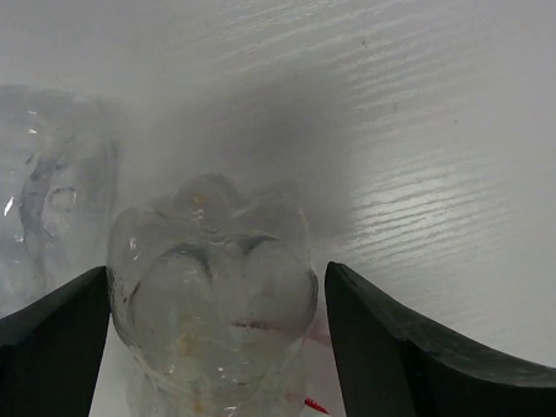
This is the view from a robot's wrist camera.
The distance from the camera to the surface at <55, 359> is 98 mm.
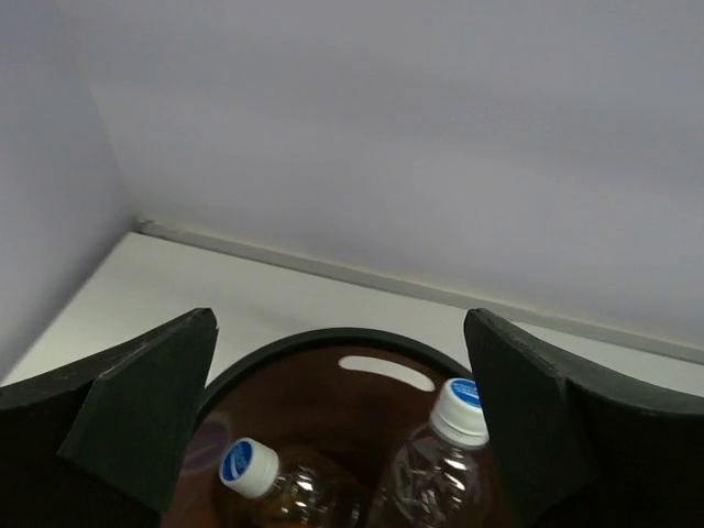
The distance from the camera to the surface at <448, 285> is 621 mm.
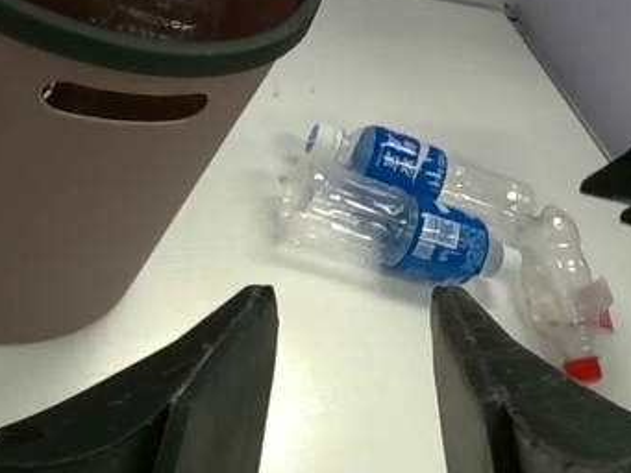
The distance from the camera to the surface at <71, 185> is 304 mm.
